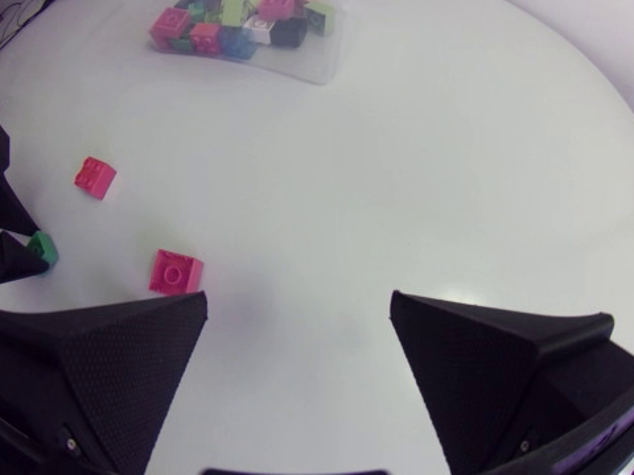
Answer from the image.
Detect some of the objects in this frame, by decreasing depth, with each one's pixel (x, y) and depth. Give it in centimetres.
1. pink toy brick: [205, 36]; 24.9 cm
2. blue toy brick: [234, 42]; 24.8 cm
3. pink toy brick: [173, 23]; 23.6 cm
4. pink toy brick: [95, 177]; 22.6 cm
5. clear plastic container: [305, 46]; 22.4 cm
6. white toy brick: [259, 31]; 22.2 cm
7. black toy brick: [285, 33]; 21.7 cm
8. pink toy brick: [172, 273]; 20.2 cm

